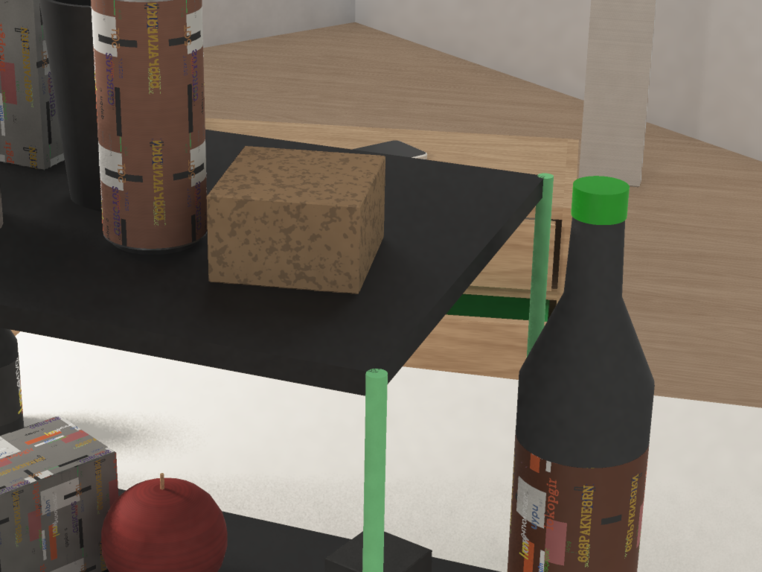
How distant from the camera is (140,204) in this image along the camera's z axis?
801 millimetres

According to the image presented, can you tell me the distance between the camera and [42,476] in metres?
0.986

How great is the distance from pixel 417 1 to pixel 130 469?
3.586 m

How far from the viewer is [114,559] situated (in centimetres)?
98.3

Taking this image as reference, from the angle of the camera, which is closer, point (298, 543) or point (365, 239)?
point (365, 239)

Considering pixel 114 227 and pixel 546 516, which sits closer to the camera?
pixel 114 227

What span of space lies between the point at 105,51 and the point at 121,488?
46.2 cm

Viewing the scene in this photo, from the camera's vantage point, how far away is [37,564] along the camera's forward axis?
1.001 metres

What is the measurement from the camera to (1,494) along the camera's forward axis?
38.03 inches

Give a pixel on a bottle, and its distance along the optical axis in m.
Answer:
(583, 409), 0.881 m

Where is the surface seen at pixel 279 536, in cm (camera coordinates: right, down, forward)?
(-6.7, 16.6, 108.2)

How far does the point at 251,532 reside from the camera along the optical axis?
108.6 centimetres

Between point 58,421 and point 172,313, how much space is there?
328 millimetres

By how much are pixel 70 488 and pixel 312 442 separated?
266 millimetres

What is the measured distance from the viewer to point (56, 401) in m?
1.279

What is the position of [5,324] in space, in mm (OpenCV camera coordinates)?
(-175, 18, 760)

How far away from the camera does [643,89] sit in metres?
3.491

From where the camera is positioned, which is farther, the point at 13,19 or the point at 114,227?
the point at 13,19
